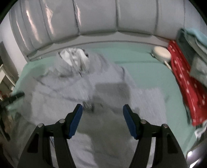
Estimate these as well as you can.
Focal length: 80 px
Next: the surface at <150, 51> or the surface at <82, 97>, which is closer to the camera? The surface at <82, 97>
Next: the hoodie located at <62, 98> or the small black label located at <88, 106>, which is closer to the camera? The small black label
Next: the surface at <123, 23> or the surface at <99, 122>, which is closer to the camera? The surface at <99, 122>
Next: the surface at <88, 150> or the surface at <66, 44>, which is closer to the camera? The surface at <88, 150>
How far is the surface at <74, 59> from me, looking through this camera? About 27.4 centimetres
